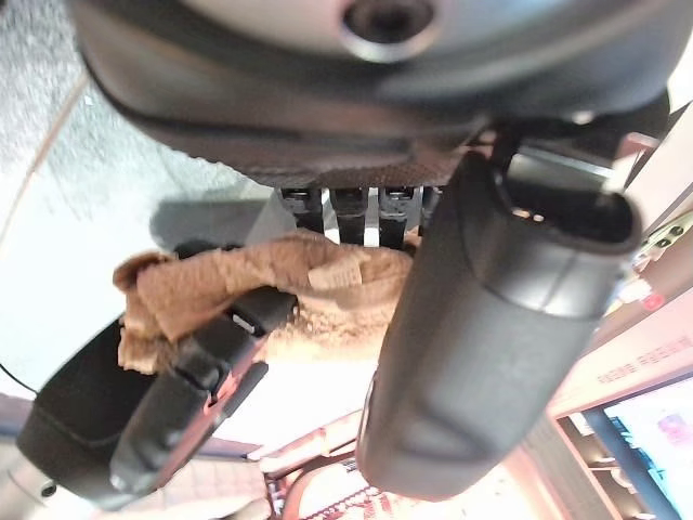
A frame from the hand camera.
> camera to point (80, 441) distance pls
About 17.1 centimeters.
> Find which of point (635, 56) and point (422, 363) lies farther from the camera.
Point (422, 363).
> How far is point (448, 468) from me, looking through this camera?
About 8.0 centimeters.
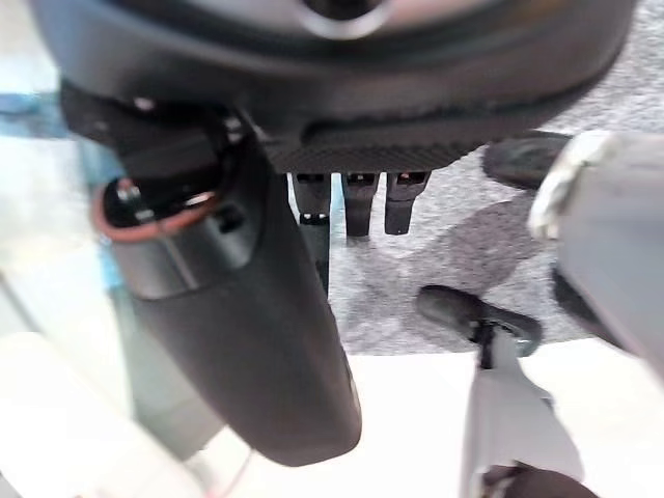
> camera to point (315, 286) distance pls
About 7.6 centimeters.
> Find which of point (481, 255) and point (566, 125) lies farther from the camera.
Point (481, 255).
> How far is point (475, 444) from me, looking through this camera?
About 27.6 centimeters.
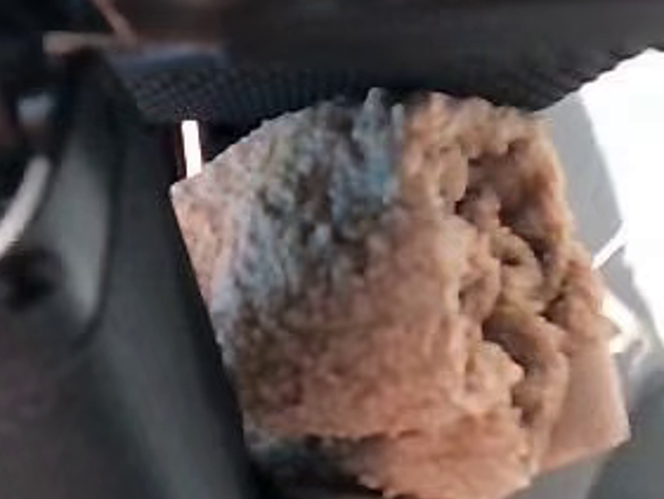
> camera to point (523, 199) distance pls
About 7.8 centimeters.
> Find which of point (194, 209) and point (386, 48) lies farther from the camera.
Point (194, 209).
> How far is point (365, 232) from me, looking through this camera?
About 7.1 centimeters.
